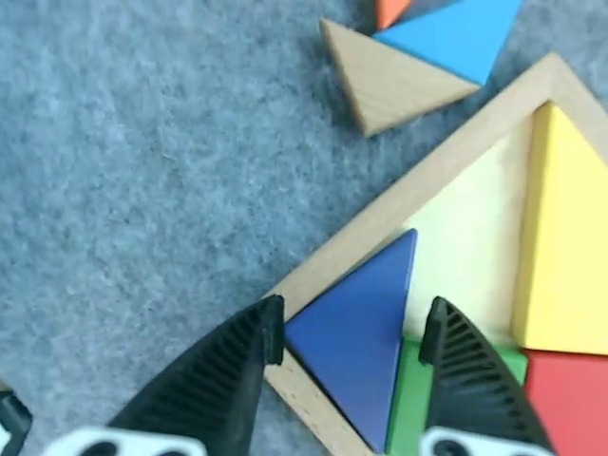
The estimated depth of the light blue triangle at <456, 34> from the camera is 11.7 cm.
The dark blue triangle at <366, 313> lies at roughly 12.1 cm from the camera.
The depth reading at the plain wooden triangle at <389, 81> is 11.7 cm.
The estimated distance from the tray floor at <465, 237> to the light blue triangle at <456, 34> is 5.7 cm.
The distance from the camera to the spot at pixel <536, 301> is 11.9 cm.
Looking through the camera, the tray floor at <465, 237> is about 12.7 cm away.
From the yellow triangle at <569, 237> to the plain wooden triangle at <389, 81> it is 6.6 cm.
